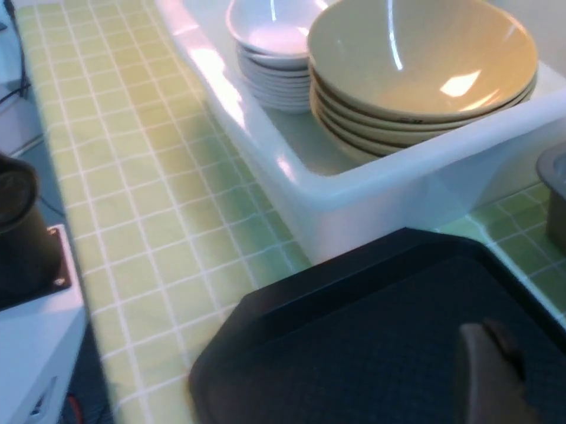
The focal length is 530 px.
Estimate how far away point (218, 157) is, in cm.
64.0
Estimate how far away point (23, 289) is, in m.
0.479
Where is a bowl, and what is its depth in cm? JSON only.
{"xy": [439, 55], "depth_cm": 59.1}
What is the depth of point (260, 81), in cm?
64.3
